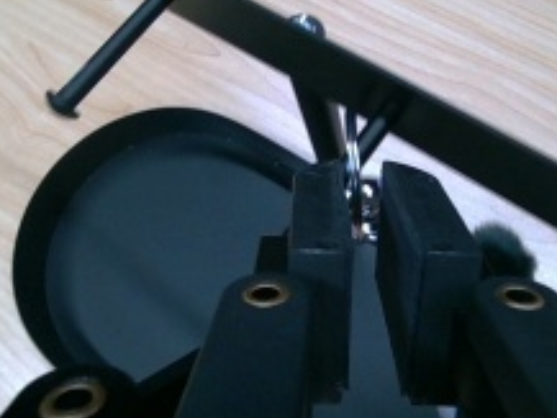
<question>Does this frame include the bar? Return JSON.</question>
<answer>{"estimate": true}</answer>
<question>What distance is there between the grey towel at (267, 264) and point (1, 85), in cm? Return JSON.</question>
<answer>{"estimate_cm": null}</answer>
